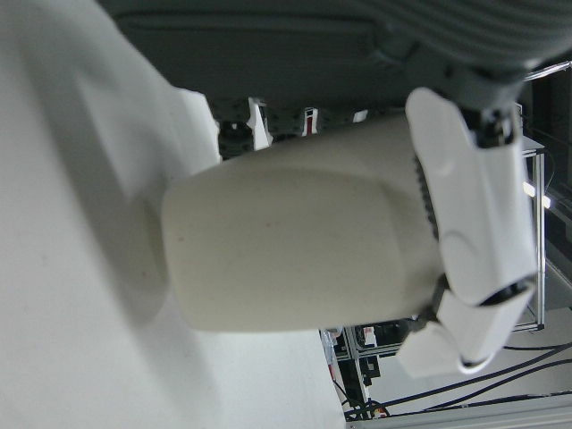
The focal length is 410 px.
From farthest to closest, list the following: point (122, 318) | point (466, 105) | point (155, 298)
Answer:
point (155, 298) > point (122, 318) > point (466, 105)

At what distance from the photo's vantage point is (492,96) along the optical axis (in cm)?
6.8

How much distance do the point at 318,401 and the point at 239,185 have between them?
39.1 cm

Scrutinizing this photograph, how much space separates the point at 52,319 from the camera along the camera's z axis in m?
0.101

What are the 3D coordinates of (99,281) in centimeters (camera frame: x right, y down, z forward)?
(-5.6, 2.0, 12.2)

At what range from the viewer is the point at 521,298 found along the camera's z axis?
8.2 centimetres

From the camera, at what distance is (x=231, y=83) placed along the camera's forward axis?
0.304ft

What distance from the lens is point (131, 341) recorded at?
13.2 centimetres

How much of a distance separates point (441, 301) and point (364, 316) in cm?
2.5

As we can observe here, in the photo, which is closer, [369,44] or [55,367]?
[369,44]

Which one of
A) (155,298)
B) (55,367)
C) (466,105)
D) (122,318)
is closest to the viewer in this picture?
(466,105)

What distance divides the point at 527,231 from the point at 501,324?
2.1 centimetres

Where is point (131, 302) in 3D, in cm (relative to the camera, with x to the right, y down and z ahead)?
(-5.1, 3.0, 13.6)

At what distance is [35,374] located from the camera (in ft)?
0.305

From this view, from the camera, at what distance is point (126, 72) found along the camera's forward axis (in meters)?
0.164

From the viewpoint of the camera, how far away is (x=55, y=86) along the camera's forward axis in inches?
4.73

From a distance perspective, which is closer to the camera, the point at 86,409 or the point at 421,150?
the point at 421,150

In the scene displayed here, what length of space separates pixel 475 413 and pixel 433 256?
0.602 m

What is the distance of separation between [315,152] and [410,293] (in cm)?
4.4

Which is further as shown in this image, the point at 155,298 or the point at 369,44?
the point at 155,298

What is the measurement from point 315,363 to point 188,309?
0.376m

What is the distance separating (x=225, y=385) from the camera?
0.654 feet

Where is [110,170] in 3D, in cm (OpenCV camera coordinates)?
(-6.0, -1.4, 13.9)
